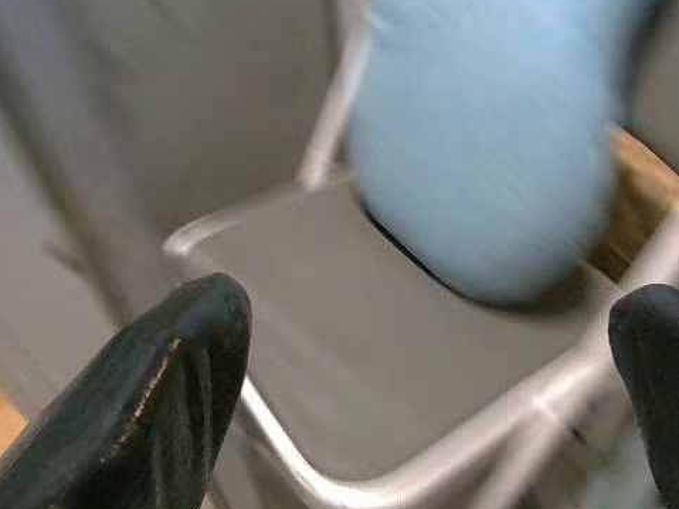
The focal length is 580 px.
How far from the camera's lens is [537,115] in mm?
444

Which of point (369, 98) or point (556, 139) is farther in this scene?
point (369, 98)

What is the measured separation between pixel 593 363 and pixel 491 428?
0.12 metres

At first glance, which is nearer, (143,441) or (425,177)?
(143,441)

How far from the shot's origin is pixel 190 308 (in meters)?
0.09

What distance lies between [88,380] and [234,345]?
0.03 metres

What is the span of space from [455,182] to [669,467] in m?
0.46

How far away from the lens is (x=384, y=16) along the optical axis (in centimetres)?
57.6

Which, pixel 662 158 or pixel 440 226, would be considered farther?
pixel 440 226

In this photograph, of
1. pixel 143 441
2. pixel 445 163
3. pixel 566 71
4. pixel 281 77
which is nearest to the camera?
pixel 143 441

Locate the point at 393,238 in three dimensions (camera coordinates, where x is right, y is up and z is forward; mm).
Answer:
(63, 18, 655)

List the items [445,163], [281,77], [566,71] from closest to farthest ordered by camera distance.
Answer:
[566,71] < [445,163] < [281,77]

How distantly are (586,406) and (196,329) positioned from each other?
498 mm

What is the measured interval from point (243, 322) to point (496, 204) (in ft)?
1.38

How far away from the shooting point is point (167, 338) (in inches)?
2.96

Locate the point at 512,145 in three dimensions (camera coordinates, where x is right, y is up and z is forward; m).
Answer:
(0.144, 0.090, 0.466)

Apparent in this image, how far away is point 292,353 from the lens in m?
0.54

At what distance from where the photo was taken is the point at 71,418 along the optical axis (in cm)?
6.3

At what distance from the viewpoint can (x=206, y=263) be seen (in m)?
0.65

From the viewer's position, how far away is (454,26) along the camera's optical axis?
502 millimetres

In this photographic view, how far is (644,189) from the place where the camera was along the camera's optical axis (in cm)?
46.8

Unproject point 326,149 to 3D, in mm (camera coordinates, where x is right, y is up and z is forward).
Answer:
(-15, 138, 761)
